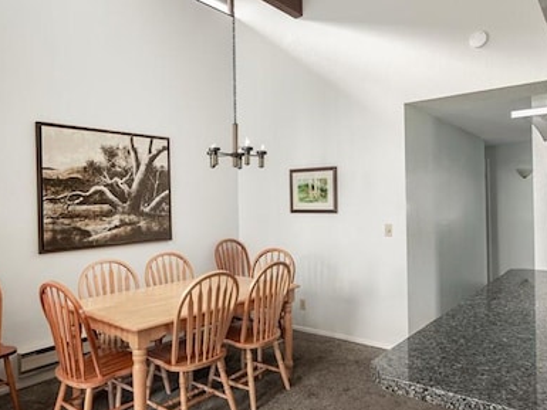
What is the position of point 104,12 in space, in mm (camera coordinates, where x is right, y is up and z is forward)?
(-1482, 1689, 3834)

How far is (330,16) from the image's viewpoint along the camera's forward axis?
440 cm

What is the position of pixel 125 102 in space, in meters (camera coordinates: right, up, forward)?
(-1.35, 0.93, 4.01)

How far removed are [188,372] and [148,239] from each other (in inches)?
67.6

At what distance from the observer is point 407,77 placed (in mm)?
3980

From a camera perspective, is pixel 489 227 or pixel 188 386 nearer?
pixel 188 386

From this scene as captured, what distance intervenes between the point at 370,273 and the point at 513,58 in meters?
2.15

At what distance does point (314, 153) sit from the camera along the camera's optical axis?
4.59 metres

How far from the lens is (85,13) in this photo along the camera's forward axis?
12.1 feet

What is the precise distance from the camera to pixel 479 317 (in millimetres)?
1819

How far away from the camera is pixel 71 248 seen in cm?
357

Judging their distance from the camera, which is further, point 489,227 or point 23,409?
point 489,227

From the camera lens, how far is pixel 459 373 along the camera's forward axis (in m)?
1.23

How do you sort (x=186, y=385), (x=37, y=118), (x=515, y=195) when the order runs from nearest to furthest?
(x=186, y=385) < (x=37, y=118) < (x=515, y=195)

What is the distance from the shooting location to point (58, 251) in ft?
11.5

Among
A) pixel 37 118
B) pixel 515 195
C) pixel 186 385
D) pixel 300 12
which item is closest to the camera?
pixel 186 385

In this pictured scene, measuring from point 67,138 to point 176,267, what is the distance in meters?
1.54

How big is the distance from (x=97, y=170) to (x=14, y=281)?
3.53 ft

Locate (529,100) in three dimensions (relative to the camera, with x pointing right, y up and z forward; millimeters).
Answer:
(2182, 901, 3902)

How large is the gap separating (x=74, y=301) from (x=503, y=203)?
615 centimetres

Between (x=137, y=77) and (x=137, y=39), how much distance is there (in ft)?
1.17

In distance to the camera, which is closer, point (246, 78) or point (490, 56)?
point (490, 56)

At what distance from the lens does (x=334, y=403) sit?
9.93ft
